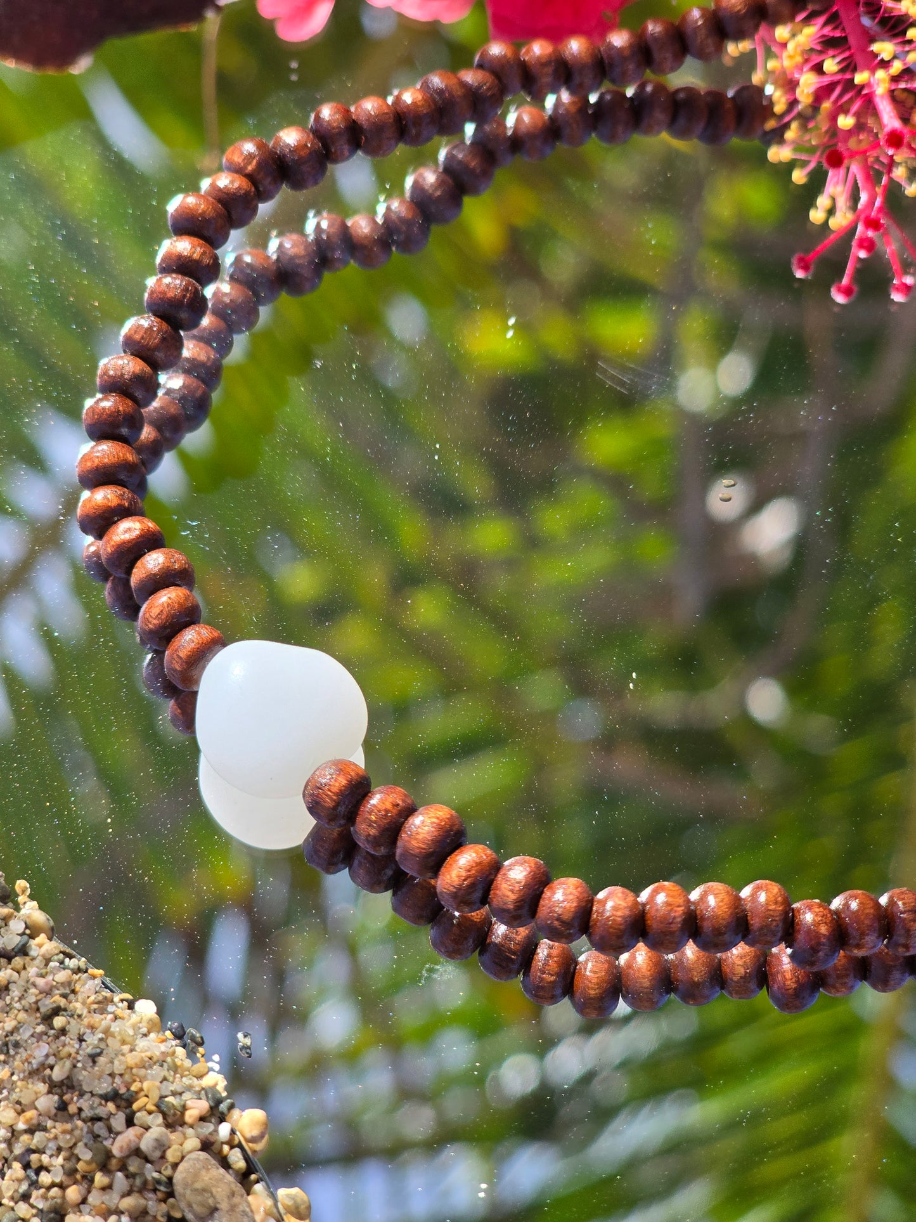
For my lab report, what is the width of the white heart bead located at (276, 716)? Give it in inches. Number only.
0.6
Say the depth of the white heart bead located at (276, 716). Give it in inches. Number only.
6.2
